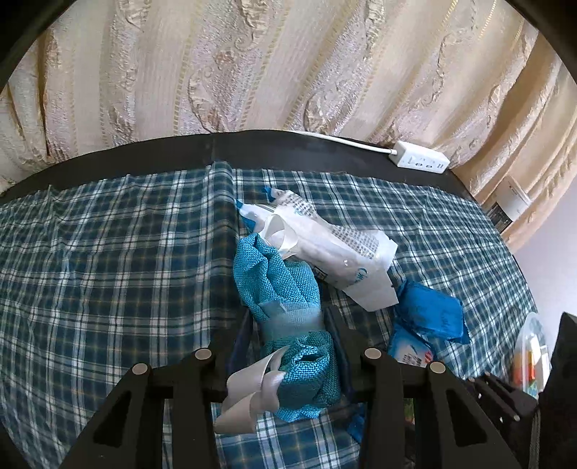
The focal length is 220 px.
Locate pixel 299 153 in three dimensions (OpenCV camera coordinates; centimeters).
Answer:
(1.3, -14.0, 28.9)

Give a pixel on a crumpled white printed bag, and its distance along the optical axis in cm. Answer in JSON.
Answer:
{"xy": [324, 245], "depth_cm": 15.6}

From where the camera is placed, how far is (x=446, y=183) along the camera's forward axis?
39.1cm

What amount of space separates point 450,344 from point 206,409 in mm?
227

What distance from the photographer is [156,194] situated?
19.9cm

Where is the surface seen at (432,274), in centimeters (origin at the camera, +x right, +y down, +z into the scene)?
(16.5, 2.5, 21.7)

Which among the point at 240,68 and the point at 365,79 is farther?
the point at 365,79

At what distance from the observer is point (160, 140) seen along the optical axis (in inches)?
9.99

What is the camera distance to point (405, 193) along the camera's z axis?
0.305m

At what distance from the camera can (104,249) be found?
5.95 inches

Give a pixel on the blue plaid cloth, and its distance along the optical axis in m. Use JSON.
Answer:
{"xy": [108, 271], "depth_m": 0.142}

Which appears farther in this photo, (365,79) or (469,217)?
(469,217)

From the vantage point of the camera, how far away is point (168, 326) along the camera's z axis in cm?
13.5

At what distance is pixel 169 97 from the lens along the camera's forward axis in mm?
208

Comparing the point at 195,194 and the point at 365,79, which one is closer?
the point at 195,194

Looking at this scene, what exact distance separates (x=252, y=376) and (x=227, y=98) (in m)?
0.314

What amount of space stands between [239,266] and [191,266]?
0.225ft

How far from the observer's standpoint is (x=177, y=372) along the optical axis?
0.064m

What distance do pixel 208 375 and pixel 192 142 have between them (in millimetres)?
296
